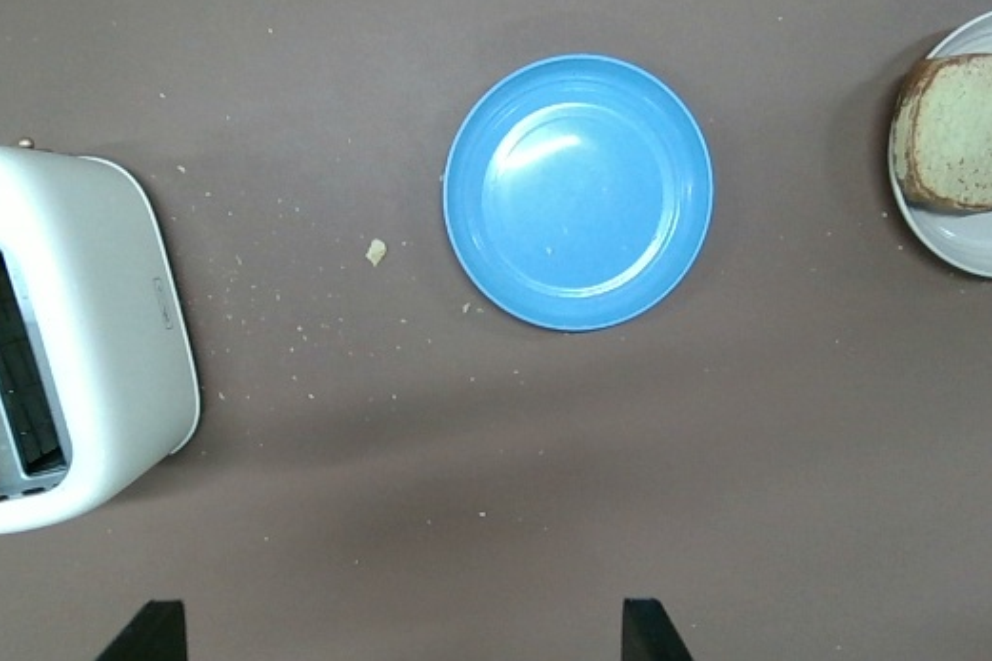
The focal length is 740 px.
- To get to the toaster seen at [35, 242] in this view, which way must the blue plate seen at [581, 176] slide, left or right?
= left
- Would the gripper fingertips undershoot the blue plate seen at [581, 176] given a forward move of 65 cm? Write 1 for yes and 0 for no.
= 0
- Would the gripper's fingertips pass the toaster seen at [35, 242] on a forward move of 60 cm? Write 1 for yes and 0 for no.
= 1
